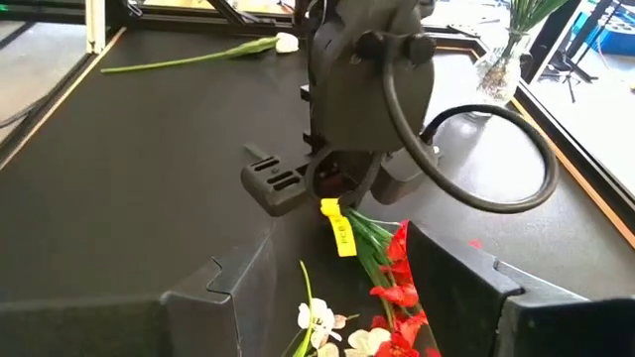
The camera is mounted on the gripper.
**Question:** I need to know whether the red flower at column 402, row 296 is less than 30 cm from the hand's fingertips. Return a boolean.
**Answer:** true

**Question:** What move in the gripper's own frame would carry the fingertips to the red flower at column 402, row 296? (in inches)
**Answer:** 2.1 in right, 5.2 in down and 4.9 in forward

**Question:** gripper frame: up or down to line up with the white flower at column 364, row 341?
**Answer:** down

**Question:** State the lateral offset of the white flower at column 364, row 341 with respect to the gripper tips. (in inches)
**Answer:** 0.8 in right

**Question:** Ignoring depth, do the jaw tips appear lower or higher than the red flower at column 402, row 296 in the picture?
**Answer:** higher

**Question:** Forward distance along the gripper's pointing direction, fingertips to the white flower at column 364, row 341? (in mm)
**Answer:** 101 mm

